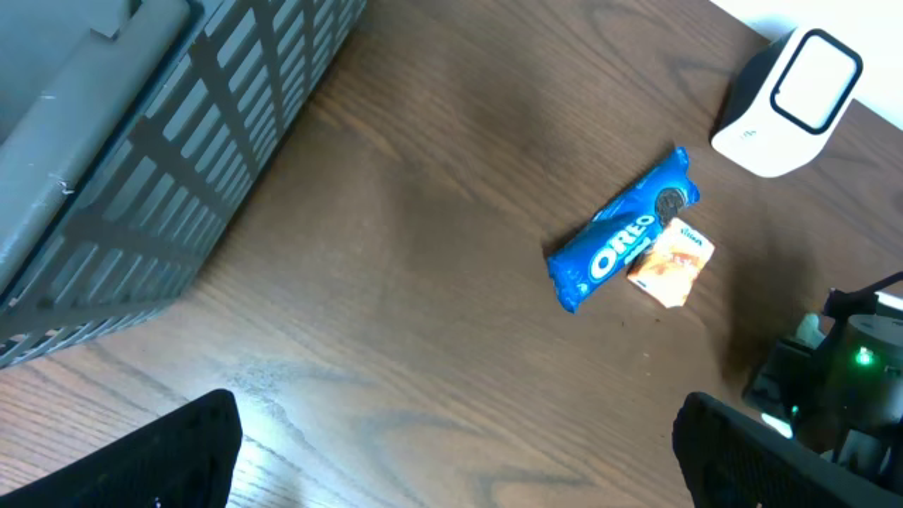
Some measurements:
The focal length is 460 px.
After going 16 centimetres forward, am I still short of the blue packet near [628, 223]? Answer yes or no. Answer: Yes.
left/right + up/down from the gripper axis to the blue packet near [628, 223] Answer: Right: 0.16 metres / down: 0.08 metres.
